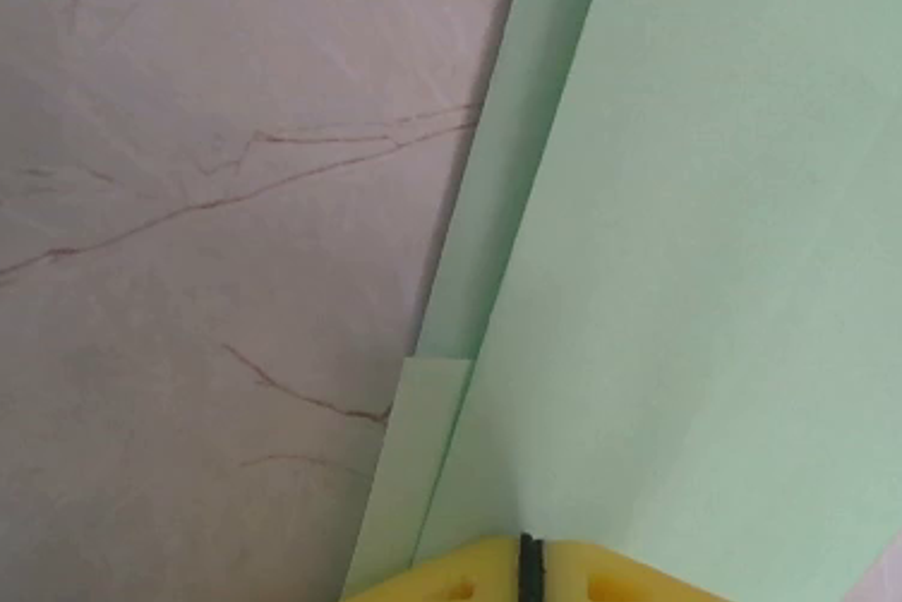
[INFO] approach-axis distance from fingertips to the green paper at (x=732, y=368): 1 inch
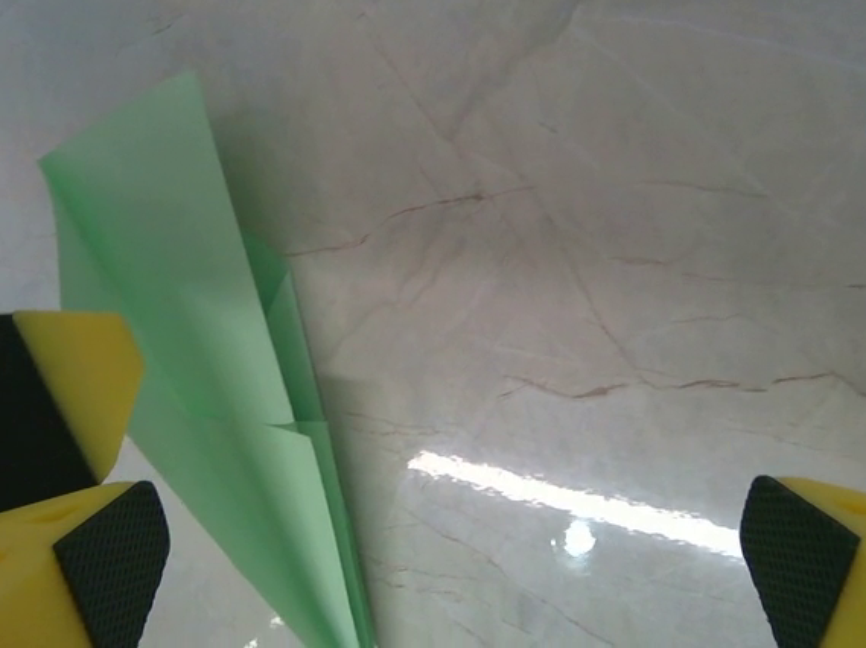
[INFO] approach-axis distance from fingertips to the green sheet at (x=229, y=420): 3 inches
